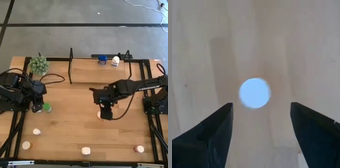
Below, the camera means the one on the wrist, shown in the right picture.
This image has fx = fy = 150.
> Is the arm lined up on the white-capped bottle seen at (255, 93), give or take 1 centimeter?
no
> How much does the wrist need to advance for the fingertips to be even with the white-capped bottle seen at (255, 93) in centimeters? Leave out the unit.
9.1
